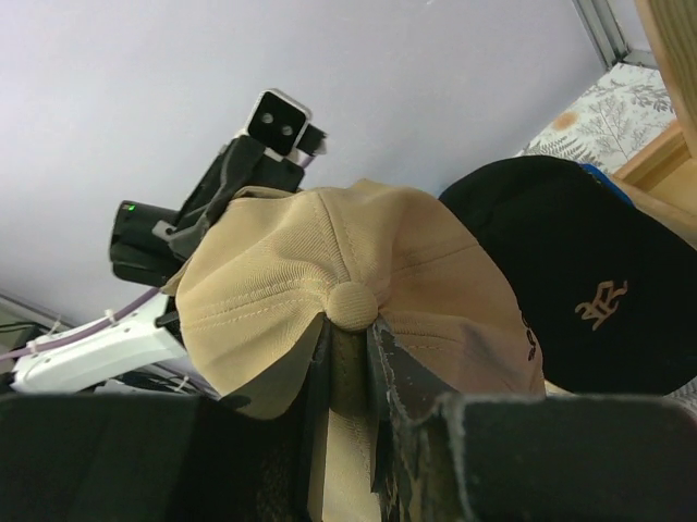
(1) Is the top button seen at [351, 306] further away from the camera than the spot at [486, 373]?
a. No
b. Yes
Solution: a
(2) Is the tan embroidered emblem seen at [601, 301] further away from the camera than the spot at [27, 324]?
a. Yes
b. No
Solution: b
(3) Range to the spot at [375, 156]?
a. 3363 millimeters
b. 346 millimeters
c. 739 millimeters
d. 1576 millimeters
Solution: c
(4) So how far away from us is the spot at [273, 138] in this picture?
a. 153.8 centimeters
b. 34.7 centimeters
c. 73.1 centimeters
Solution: b
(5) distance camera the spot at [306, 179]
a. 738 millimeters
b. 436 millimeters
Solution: a
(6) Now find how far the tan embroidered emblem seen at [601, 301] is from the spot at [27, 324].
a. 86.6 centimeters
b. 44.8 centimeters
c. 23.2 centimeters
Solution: a
